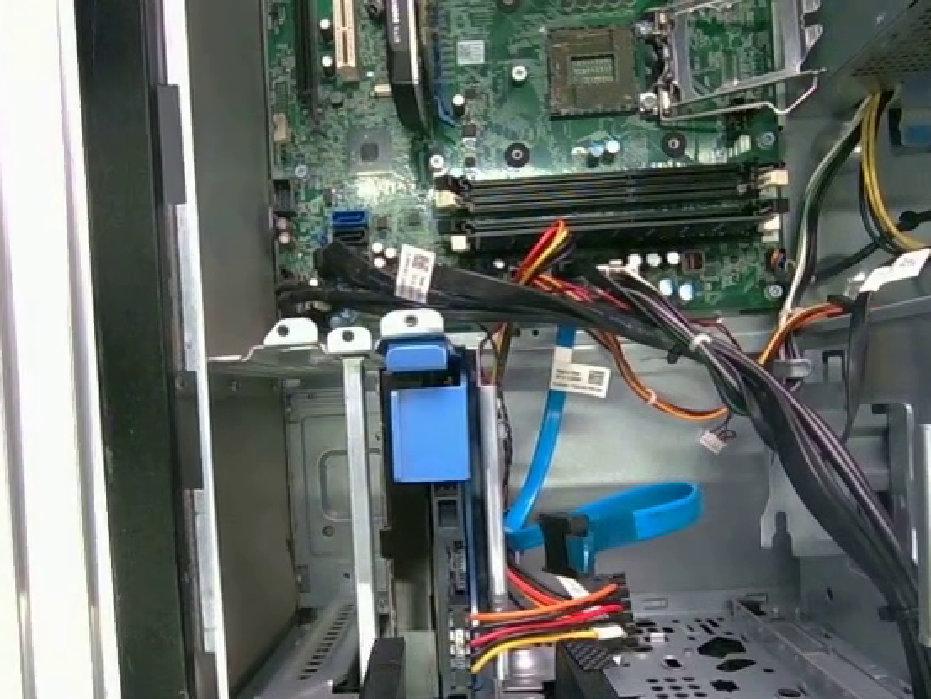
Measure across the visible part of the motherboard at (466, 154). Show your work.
Physical size ≈ 24.3 cm
Endpoints: (271, 154), (778, 154)
Apparent size = 778 − 271 = 507 px
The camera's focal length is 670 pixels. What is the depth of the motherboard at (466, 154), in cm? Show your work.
Depth = focal length × physical size ÷ apparent size = 670 × 24.3 ÷ 507 = 32.1 cm
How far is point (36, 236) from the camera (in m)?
0.351
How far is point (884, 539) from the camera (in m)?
0.207
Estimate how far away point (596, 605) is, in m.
0.198
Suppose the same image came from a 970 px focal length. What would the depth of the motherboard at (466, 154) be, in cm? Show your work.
Depth = focal length × physical size ÷ apparent size = 970 × 24.3 ÷ 507 = 46.5 cm
